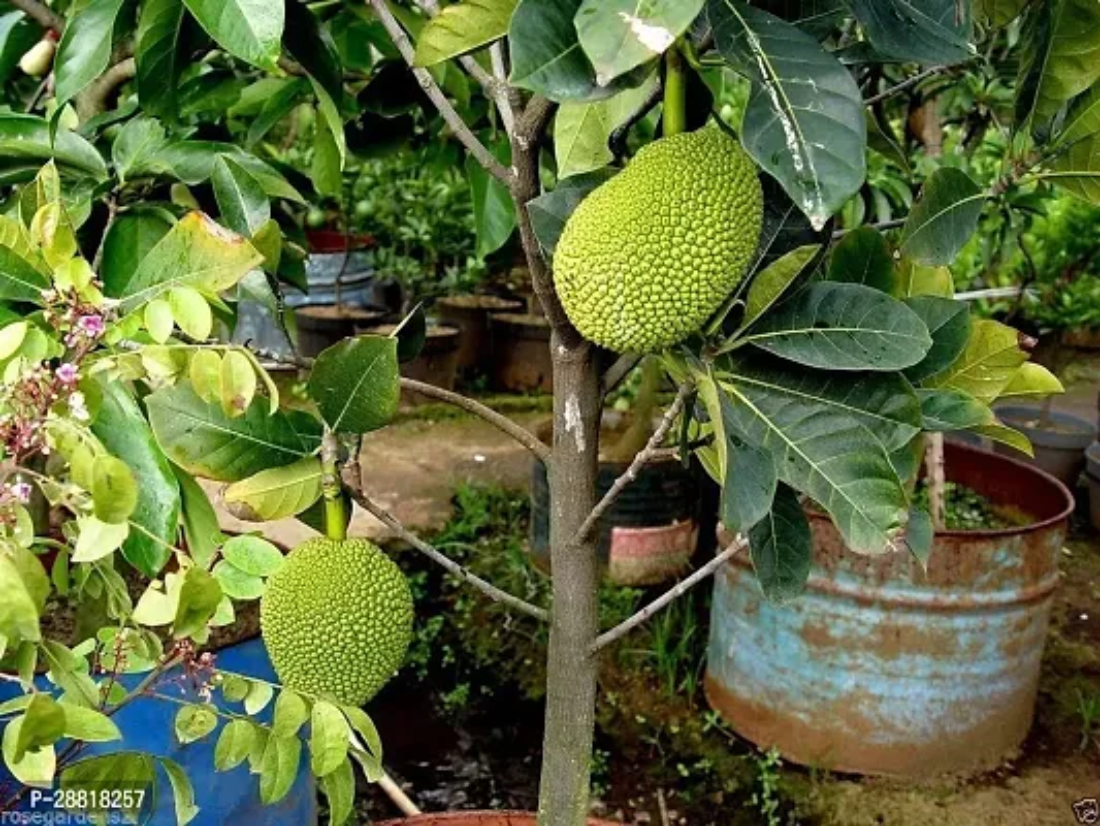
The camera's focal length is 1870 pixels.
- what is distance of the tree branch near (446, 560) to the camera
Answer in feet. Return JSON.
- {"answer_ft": 6.2}
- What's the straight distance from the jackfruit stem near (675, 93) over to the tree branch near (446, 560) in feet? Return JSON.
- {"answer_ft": 1.9}
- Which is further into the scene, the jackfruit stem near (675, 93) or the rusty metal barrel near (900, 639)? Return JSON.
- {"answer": "rusty metal barrel"}
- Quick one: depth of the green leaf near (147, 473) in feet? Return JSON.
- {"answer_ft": 5.4}
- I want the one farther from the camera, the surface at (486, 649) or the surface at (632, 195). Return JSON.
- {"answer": "surface at (486, 649)"}
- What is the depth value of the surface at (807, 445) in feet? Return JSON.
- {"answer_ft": 5.2}
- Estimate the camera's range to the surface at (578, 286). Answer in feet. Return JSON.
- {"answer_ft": 4.9}
